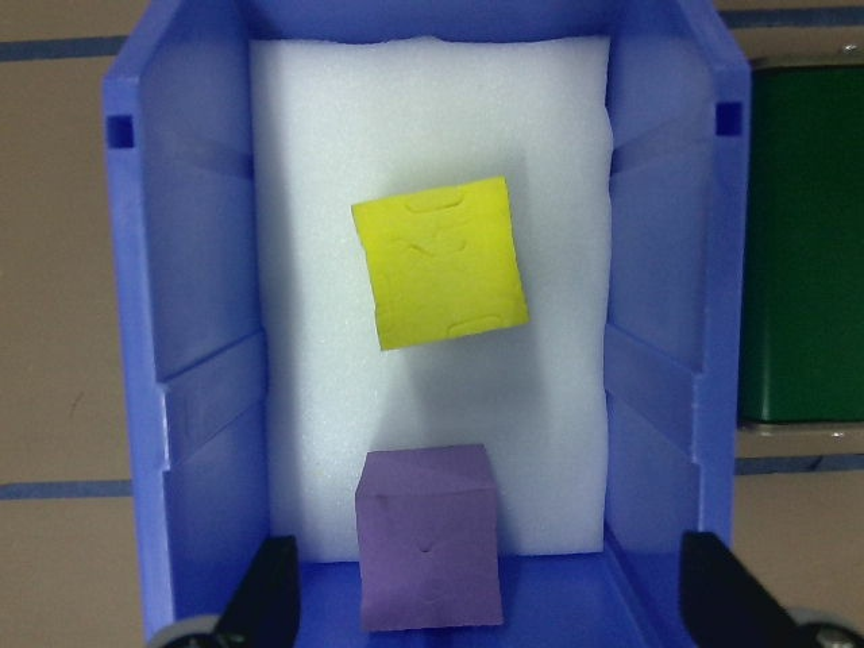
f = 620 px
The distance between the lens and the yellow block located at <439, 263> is 9.6 inches.
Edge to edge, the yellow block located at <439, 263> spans 2.3 inches.
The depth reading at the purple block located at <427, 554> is 10.2 inches.
